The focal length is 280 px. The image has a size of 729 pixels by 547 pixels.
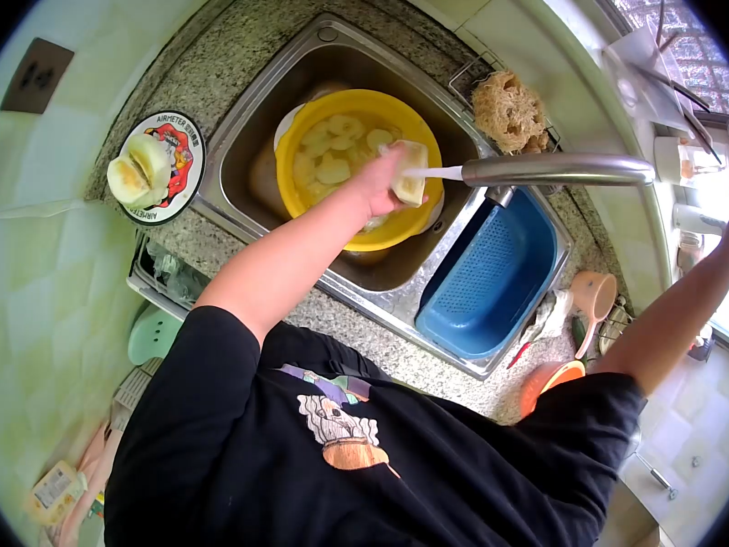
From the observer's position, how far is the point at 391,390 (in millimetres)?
265

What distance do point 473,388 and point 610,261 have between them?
1.852 feet

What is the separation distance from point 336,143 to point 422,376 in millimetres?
507

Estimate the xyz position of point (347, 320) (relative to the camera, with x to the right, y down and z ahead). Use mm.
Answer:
(-29, 82, 488)

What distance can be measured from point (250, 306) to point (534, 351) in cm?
68.0

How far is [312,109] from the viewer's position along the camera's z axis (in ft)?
1.40

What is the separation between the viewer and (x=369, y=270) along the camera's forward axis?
594mm

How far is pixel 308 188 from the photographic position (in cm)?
51.6

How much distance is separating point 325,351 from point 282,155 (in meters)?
0.34

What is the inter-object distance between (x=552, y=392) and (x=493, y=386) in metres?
0.38

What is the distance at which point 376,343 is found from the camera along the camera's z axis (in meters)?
0.51

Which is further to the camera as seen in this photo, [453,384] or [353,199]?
[453,384]

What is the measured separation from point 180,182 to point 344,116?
335 mm

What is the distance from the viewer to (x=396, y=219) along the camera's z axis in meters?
0.56

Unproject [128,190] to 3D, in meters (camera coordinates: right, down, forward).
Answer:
(-0.354, -0.129, 0.294)

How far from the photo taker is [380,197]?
0.36 meters

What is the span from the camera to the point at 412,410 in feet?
0.79

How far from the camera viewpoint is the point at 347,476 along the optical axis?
15.8cm

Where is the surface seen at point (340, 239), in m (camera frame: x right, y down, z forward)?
(-0.028, -0.041, 0.334)

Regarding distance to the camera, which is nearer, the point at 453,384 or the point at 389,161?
the point at 389,161
